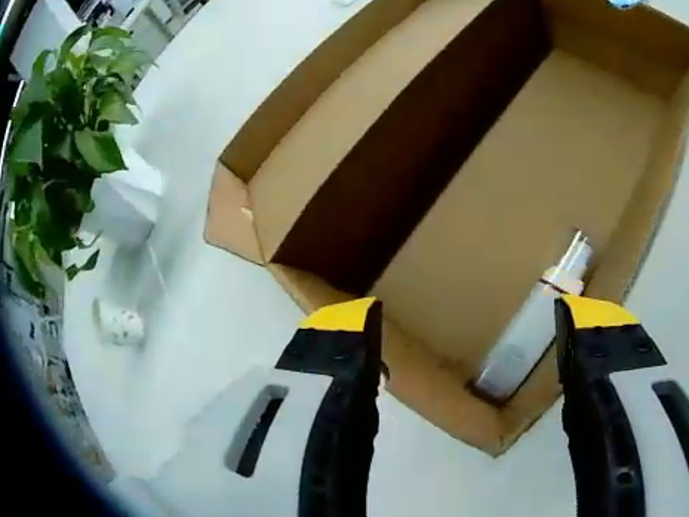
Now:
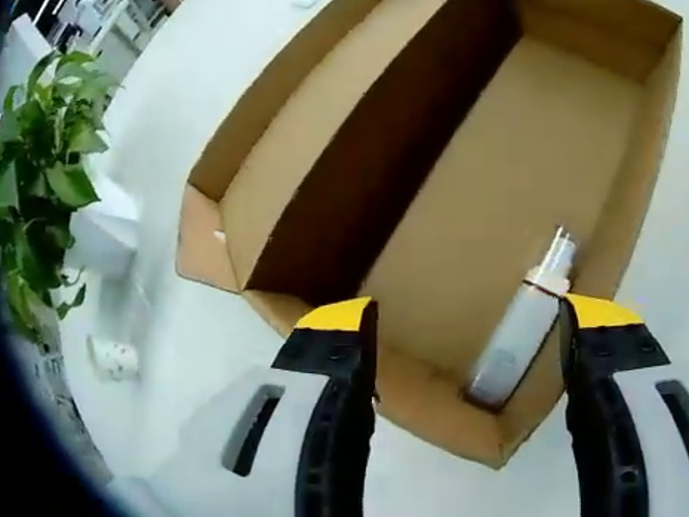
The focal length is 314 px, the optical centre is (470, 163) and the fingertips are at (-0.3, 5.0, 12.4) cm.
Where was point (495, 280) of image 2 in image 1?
[513, 277]
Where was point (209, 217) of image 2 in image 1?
[237, 194]
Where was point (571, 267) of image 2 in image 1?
[585, 269]
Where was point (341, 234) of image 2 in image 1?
[367, 223]
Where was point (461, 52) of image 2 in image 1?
[494, 60]
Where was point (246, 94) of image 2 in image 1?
[284, 82]
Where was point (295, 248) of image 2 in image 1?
[320, 232]
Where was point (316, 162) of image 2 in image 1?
[346, 155]
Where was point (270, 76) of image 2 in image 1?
[308, 67]
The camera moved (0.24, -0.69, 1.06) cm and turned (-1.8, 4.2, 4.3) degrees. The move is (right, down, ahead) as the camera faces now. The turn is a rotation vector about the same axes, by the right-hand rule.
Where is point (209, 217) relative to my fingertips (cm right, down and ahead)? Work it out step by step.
Same point in image 1: (237, 194)
Lens distortion: too large to triangulate
Depth by eye ≈ 17.7 cm
Right of the camera ≈ -20.2 cm
Down from the camera ≈ 4.1 cm
Offset = (right, down, depth) - fingertips = (-20.2, 4.1, 17.7) - (-0.3, 5.0, 12.4) = (-19.9, -0.9, 5.3) cm
Between the fingers? no
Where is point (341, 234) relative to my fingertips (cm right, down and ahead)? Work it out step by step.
Same point in image 1: (367, 223)
Lens distortion: too large to triangulate
Depth by eye ≈ 18.2 cm
Right of the camera ≈ -8.1 cm
Down from the camera ≈ 4.5 cm
Offset = (right, down, depth) - fingertips = (-8.1, 4.5, 18.2) - (-0.3, 5.0, 12.4) = (-7.8, -0.5, 5.8) cm
Between the fingers? no
